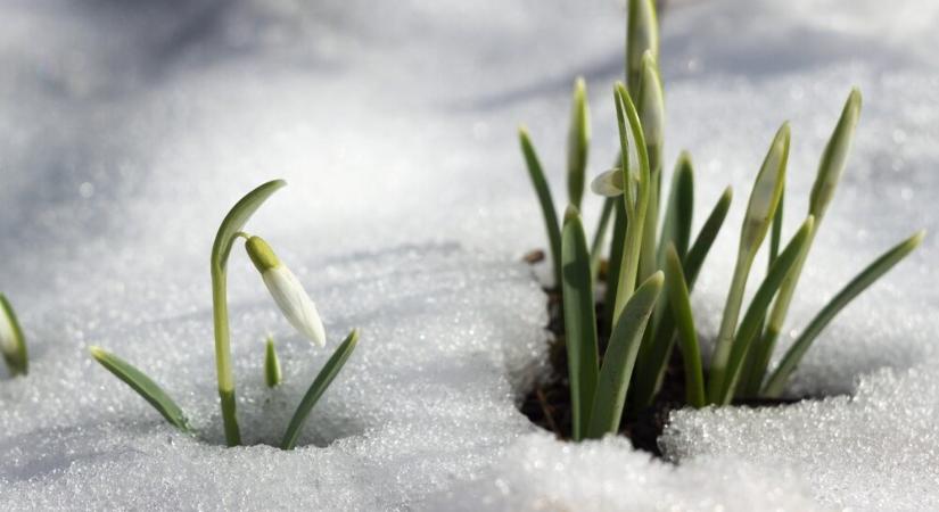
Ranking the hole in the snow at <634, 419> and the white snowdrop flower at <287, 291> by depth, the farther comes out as the hole in the snow.
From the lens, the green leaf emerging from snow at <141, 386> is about 29.8 centimetres away.
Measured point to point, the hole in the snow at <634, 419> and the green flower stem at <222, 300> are 9.6 centimetres apart.
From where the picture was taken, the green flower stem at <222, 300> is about 28.5 centimetres away.
